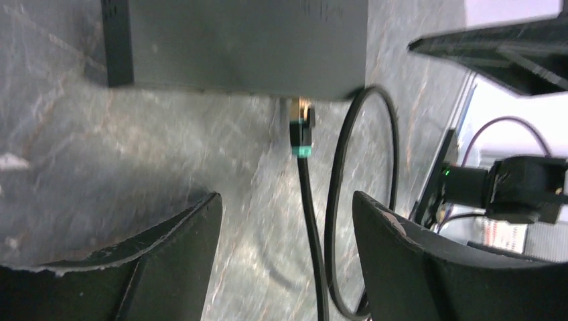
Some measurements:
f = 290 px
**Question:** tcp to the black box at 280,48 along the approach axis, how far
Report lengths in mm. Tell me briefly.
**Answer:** 54 millimetres or so.

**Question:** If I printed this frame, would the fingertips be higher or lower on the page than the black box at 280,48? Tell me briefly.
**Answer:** The fingertips are lower in the frame.

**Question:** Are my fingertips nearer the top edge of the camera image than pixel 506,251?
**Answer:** Yes.

